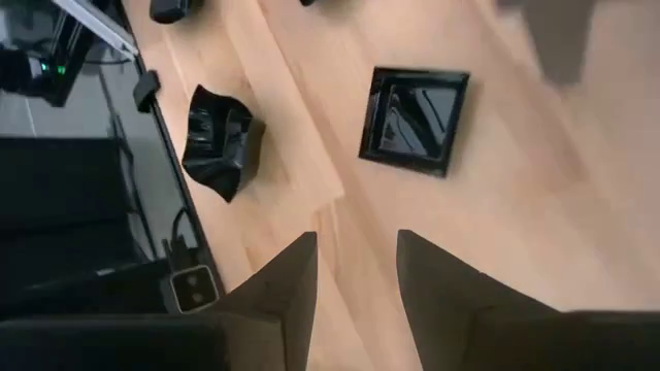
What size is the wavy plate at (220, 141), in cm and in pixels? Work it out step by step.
Physical size ≈ 8.5 cm
Edge pixels: (204, 185), (236, 99)
Apparent size = sqrt((236 - 204)^2 + (185 - 99)^2) = 92 px
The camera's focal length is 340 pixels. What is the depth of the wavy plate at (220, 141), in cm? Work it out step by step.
Depth = focal length * physical size / apparent size = 340 * 8.5 / 92 = 31.4 cm
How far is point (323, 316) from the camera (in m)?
0.287
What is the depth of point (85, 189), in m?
2.056
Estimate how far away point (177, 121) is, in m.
0.391
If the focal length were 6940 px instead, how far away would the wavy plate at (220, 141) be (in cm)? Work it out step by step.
Depth = focal length * physical size / apparent size = 6940 * 8.5 / 92 = 641.2 cm
